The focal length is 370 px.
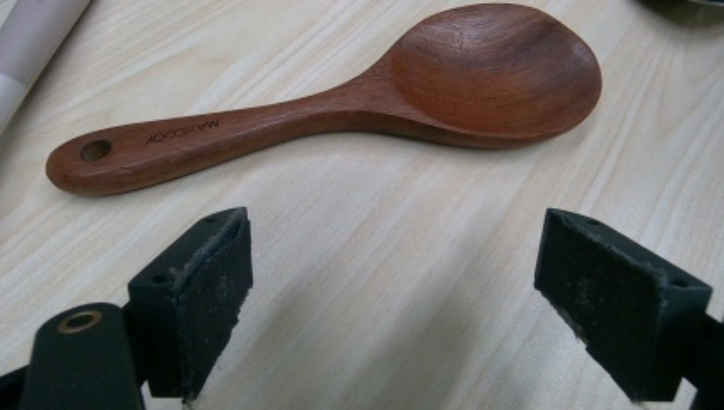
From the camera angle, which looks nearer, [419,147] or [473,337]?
[473,337]

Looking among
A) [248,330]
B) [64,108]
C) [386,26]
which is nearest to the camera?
[248,330]

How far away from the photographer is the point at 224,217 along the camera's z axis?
86mm

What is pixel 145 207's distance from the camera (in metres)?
0.13

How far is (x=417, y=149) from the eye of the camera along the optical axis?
0.15 m

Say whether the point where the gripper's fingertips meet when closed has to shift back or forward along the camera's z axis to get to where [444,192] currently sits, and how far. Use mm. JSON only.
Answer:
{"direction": "forward", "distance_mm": 28}

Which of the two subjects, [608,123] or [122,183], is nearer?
[122,183]

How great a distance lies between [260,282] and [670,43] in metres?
0.23

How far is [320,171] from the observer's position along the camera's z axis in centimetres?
14.0

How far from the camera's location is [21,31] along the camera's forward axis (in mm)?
141

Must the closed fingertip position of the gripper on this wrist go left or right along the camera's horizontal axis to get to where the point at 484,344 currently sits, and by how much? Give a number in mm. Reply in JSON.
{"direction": "right", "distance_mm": 28}

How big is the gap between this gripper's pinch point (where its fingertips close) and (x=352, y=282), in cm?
2.5

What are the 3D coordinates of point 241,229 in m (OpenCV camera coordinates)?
(-0.028, 0.006, 0.086)

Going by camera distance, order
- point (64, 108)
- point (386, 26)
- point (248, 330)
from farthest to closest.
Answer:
1. point (386, 26)
2. point (64, 108)
3. point (248, 330)

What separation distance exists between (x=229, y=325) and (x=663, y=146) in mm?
184

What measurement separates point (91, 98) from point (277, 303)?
116 millimetres

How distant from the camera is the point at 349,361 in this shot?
0.11 metres

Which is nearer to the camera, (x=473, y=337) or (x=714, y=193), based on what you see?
(x=473, y=337)

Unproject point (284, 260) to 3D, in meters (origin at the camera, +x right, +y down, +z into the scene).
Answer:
(-0.025, 0.019, 0.124)

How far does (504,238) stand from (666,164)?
8.4 centimetres

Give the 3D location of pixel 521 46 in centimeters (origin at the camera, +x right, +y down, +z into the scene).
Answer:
(7.1, -6.9, 16.1)

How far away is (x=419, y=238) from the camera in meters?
0.13

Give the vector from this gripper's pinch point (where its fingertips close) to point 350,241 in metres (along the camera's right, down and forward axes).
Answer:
(-0.014, 0.006, 0.016)

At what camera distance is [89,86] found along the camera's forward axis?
0.500 feet

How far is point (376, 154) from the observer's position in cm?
14.6

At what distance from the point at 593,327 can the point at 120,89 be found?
0.18 metres

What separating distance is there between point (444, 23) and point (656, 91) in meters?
0.11
